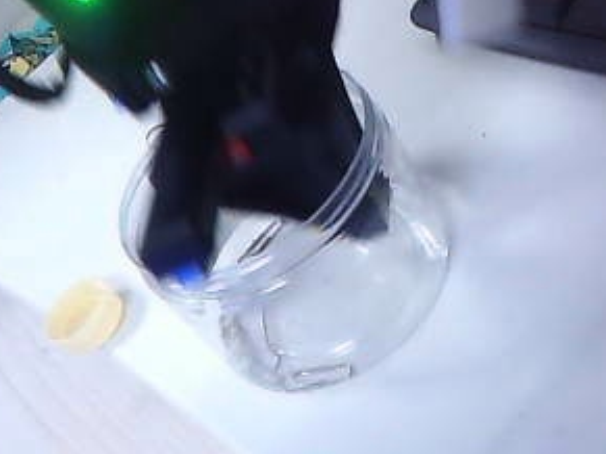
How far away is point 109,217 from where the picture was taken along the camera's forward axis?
1.521 ft

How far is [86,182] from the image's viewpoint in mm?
495

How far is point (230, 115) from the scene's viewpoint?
25.2cm

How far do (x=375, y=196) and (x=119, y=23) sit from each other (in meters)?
0.105

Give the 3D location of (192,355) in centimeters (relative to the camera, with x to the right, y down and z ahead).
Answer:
(-4.4, 5.1, 37.5)

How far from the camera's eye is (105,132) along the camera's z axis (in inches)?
20.40

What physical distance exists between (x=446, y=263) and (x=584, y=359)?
6.8 centimetres

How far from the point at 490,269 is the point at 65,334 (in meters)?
0.196

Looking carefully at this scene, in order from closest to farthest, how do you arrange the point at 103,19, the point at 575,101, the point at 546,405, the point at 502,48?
the point at 103,19 < the point at 546,405 < the point at 575,101 < the point at 502,48

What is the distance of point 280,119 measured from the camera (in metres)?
0.249

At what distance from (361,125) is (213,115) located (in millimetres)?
67

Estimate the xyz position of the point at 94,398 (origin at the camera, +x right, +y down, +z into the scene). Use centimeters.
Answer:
(-10.5, 8.6, 47.5)

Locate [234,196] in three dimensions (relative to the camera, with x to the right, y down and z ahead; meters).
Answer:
(-0.020, -0.009, 0.275)

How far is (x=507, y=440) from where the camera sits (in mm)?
285

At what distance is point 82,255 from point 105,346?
0.222 feet

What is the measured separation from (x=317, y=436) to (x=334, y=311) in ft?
0.169

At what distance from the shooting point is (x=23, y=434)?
48.4cm

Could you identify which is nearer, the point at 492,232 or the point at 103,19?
the point at 103,19

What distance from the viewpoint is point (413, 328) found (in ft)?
1.081

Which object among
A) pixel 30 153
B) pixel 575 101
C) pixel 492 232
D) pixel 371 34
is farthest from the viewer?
pixel 30 153

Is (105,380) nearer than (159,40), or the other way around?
(159,40)

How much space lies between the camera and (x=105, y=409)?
46.7 centimetres
